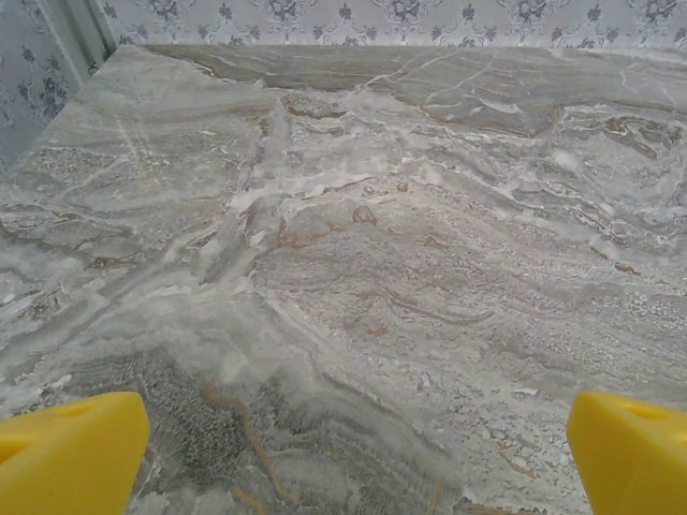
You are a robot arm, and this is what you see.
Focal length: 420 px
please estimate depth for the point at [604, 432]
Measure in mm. 79 millimetres.
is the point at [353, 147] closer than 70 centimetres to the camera Yes
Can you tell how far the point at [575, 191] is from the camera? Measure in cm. About 25.3 centimetres from the camera.
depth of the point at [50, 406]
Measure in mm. About 172 millimetres.
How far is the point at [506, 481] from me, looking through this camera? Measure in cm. Roughly 15.2 centimetres from the viewpoint.
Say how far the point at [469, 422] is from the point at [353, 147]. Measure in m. approx 0.188 metres
